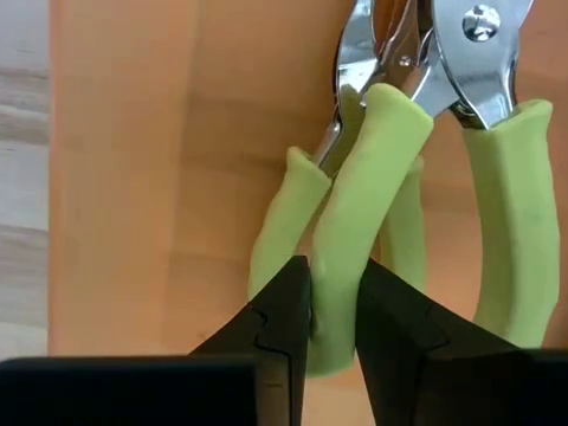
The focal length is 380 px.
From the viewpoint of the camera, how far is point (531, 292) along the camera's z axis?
0.312ft

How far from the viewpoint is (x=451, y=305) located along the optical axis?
154mm

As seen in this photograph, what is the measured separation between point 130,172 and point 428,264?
0.114m

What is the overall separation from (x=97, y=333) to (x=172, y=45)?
0.116 meters

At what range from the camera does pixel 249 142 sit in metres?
0.132

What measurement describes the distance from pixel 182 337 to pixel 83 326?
0.040 meters

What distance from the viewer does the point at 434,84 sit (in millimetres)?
89

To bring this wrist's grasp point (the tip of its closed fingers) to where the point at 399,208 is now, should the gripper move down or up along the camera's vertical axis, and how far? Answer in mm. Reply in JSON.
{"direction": "up", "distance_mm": 19}

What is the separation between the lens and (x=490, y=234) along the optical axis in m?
0.100

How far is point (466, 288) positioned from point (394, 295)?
0.087 meters

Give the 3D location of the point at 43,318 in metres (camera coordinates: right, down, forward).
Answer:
(-0.097, 0.043, 0.158)

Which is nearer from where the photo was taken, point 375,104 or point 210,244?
point 375,104

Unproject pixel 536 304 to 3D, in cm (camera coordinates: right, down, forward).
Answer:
(6.4, 2.3, 9.5)

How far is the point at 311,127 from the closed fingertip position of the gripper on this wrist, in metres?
0.052

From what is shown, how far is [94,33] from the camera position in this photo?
12.1 cm

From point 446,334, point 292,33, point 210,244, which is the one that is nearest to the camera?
point 446,334

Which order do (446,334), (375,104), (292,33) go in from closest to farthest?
1. (446,334)
2. (375,104)
3. (292,33)

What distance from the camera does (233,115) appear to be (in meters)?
0.129

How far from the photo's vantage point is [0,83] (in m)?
0.126

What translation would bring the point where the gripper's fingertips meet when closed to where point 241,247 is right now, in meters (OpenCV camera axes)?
(-0.030, -0.005, 0.037)

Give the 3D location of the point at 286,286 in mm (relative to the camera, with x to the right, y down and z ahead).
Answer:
(1, 16, 84)

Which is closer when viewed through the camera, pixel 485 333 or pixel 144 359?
pixel 144 359

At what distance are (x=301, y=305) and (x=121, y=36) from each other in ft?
0.332

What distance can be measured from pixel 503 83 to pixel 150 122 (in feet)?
0.343

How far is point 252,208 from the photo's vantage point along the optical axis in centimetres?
14.0

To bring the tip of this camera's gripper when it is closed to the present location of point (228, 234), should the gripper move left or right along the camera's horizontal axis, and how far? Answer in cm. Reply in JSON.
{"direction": "left", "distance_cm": 3.5}
